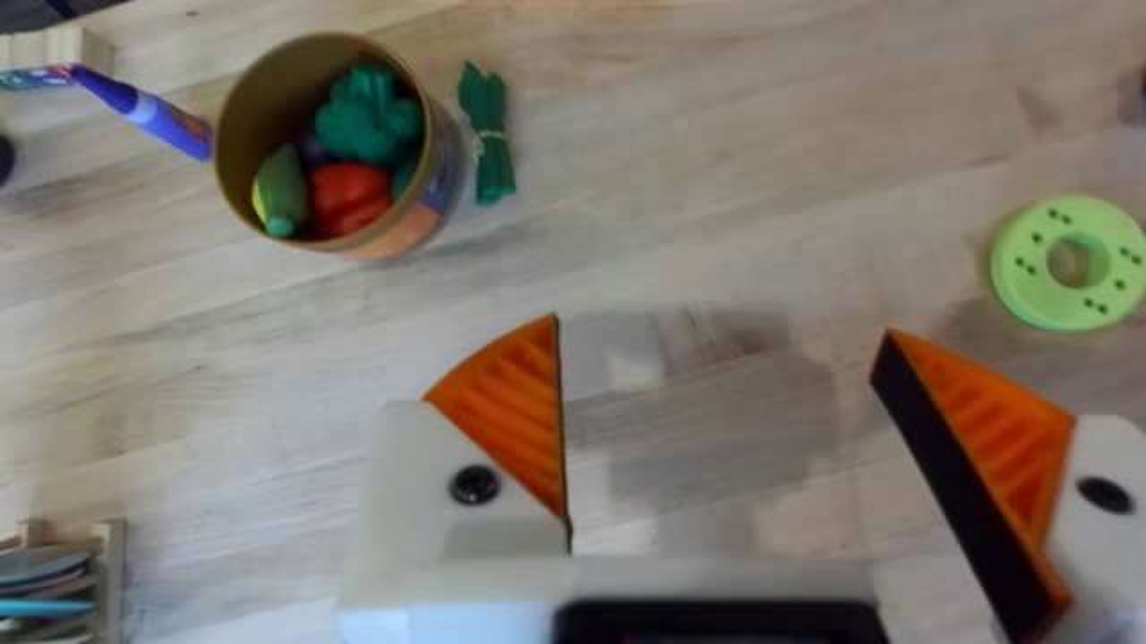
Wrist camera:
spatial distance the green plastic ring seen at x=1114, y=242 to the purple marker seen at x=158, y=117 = 25.1 in.
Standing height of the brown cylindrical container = 3.7 in.
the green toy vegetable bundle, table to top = 0.9 in.
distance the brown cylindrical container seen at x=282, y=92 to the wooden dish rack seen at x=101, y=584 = 14.5 in.
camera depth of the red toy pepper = 17.0 in.
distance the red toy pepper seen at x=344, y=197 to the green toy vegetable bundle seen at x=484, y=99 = 4.8 in.
